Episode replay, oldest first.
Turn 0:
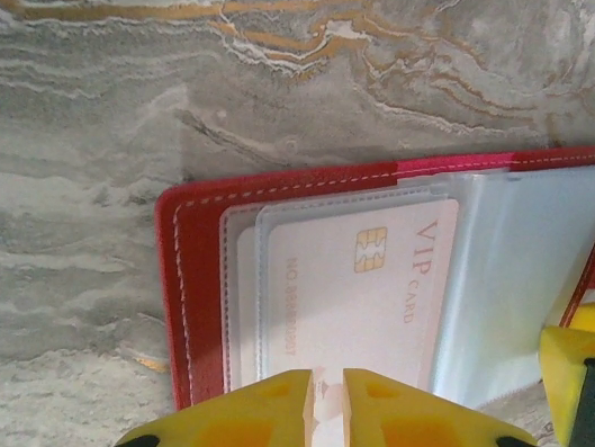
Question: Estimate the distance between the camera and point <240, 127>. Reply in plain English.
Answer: About 0.093 metres.

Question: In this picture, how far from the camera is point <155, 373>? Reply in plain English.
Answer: It's 0.106 metres away.

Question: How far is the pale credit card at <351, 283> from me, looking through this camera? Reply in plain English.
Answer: I'd say 0.113 metres.

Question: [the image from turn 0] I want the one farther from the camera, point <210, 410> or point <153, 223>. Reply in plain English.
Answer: Point <153, 223>, it's more distant.

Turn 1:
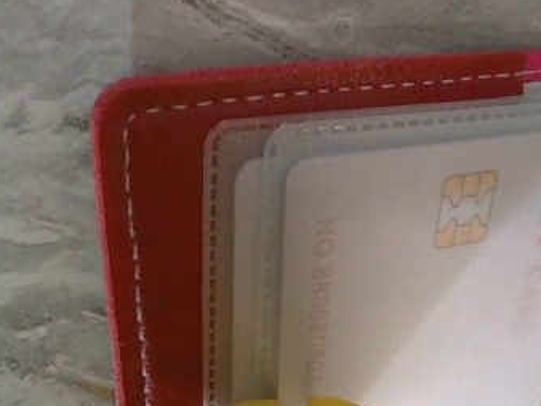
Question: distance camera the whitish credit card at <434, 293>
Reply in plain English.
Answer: Depth: 0.091 metres.

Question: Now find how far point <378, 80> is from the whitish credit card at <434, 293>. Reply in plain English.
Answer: They're about 0.033 metres apart.

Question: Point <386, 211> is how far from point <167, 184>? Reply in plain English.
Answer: Straight line: 0.029 metres.

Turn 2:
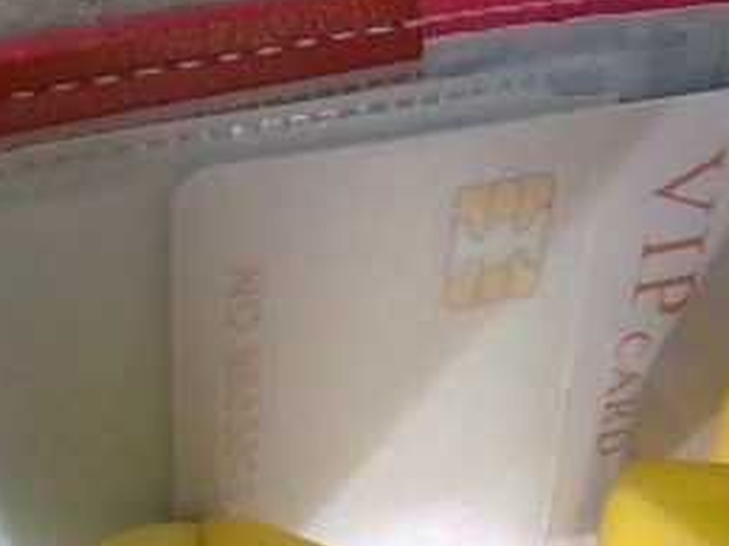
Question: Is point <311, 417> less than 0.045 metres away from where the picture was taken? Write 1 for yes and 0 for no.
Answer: 0

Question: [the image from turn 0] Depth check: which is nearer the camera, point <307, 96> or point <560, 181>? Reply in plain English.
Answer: Point <307, 96>.

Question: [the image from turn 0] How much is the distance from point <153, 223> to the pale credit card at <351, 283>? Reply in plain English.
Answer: The distance is about 0.050 metres.

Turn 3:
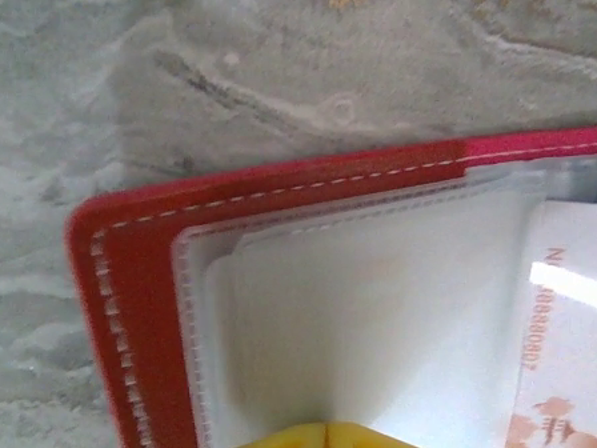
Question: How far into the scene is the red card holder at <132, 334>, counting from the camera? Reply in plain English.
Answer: It's 0.075 metres away.

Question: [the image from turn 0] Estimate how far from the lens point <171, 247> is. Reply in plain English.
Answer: I'd say 0.091 metres.

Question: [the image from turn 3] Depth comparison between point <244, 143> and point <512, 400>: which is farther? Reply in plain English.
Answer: Point <512, 400> is the more distant one.

